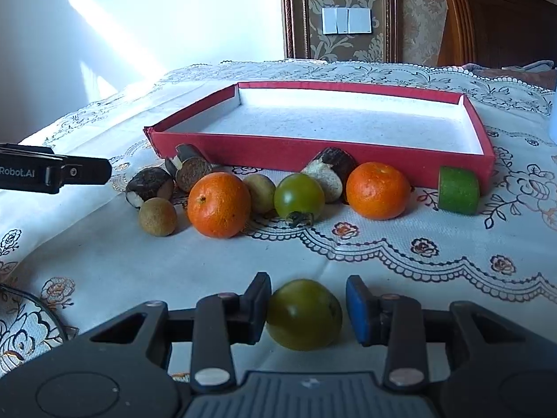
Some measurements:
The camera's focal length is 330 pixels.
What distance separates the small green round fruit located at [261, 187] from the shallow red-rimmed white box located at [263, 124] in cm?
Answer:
about 18.1 cm
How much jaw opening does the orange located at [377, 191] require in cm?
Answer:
about 4.4 cm
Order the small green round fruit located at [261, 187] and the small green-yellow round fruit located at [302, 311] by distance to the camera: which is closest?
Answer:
the small green-yellow round fruit
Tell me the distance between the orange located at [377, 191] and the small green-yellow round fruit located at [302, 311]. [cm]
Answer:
about 11.4 cm
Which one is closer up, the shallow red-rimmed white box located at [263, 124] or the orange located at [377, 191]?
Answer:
the orange
